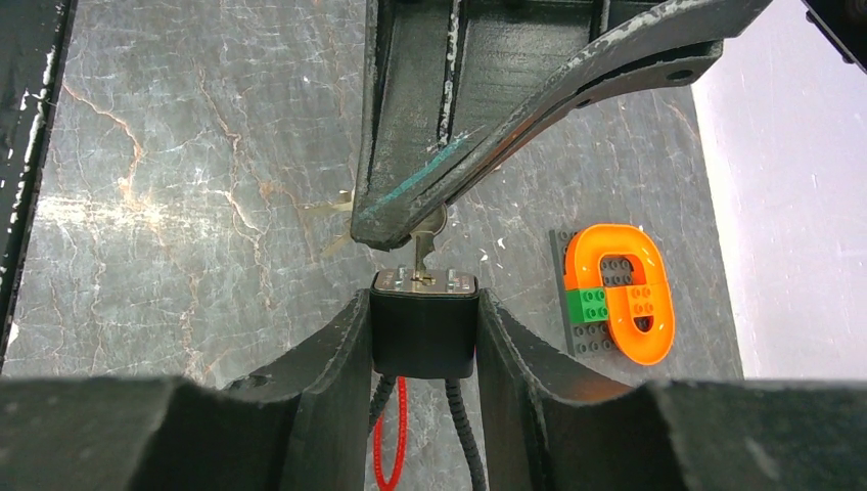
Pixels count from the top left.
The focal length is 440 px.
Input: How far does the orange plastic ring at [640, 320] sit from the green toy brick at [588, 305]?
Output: about 0.080 m
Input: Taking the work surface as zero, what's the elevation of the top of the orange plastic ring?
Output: about 0.032 m
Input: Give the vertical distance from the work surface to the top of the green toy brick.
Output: about 0.032 m
